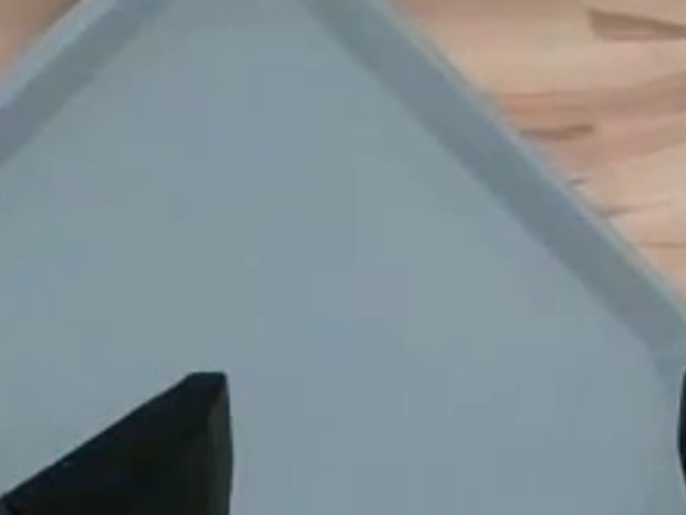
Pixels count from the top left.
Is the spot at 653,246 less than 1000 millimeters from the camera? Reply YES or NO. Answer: YES
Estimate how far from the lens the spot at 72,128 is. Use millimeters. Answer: 385 millimeters
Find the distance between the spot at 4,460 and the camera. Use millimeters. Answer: 340 millimeters
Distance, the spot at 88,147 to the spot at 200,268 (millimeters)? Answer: 63 millimeters
